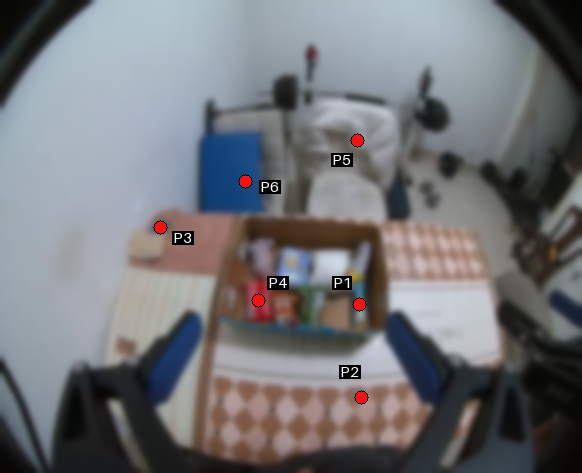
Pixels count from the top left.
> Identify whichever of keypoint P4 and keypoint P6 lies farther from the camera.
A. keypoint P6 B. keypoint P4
A
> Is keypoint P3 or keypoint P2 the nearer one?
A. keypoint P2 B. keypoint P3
A
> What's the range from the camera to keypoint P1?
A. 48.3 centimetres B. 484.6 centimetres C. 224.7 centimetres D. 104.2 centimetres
A
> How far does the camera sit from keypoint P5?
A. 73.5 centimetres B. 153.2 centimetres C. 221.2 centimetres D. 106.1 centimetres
D
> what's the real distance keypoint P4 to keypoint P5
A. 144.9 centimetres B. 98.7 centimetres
B
